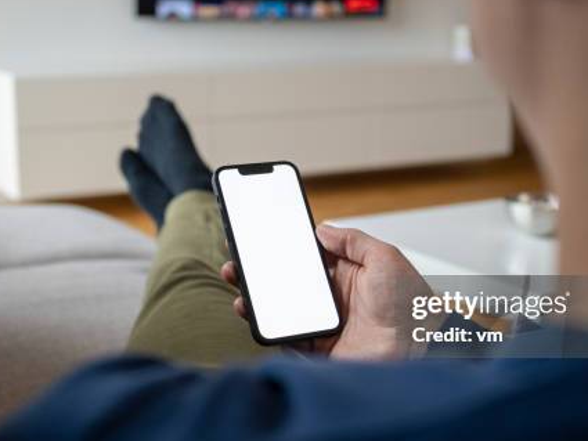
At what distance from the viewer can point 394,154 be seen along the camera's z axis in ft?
14.3

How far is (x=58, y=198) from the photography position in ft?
12.3

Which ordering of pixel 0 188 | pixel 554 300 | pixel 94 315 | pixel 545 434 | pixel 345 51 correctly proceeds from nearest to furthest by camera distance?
pixel 545 434 < pixel 554 300 < pixel 94 315 < pixel 0 188 < pixel 345 51

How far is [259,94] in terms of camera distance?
157 inches

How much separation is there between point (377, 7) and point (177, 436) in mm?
4290

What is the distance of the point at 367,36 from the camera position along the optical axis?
4.64m

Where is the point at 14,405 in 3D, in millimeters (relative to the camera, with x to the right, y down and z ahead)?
(-267, 177, 1064)

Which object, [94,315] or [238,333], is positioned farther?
[94,315]

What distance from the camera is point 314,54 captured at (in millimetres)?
4489

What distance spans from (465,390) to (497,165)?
4.56m

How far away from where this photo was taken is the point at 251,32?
433 cm

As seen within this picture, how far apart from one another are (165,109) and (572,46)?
159 cm

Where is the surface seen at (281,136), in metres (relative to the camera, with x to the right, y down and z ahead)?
(-0.05, -0.31, 4.04)

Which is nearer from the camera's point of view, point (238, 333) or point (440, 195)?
point (238, 333)

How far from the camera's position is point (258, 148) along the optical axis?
157 inches

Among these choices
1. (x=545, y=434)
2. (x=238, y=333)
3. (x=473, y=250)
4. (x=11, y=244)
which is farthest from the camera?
(x=473, y=250)

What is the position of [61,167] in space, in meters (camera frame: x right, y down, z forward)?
(-0.76, -0.17, 3.64)

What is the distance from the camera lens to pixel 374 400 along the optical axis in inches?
16.6

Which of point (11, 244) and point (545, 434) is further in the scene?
point (11, 244)

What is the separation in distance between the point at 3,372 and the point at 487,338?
24.7 inches

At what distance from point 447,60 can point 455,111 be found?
216mm

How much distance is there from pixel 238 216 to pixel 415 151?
11.7ft

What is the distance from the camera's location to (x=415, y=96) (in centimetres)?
439
